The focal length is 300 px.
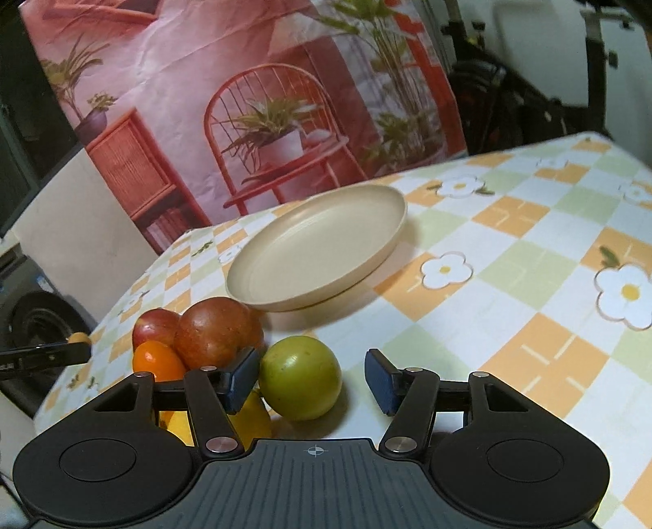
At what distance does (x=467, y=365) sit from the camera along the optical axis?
0.145 m

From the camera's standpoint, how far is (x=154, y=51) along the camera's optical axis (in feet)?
2.027

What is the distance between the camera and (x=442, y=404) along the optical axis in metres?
0.088

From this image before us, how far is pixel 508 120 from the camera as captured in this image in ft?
2.775

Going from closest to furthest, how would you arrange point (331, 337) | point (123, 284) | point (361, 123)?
point (331, 337), point (361, 123), point (123, 284)

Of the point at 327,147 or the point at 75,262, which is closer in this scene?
the point at 327,147

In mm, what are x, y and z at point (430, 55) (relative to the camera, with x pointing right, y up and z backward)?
(448, 866, -838)

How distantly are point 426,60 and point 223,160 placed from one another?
0.835m

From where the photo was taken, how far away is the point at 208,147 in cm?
81.8

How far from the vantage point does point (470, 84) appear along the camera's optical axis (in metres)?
0.879

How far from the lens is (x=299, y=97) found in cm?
82.8

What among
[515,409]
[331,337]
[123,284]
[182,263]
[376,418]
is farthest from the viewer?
[123,284]

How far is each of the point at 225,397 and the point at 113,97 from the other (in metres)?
0.991

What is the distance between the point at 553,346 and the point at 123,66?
3.591ft

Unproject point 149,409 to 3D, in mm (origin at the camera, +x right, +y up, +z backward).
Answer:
(-42, -32, -66)

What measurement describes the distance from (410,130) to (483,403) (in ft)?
3.699

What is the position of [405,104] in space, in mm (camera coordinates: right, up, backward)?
(338, 649, -921)

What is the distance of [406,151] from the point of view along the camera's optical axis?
1008mm

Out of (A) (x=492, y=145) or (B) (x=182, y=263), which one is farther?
(A) (x=492, y=145)

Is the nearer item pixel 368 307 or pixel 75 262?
pixel 368 307

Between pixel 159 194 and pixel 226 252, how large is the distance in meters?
0.555

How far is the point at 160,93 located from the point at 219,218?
0.455 m

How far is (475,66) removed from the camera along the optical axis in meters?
0.800
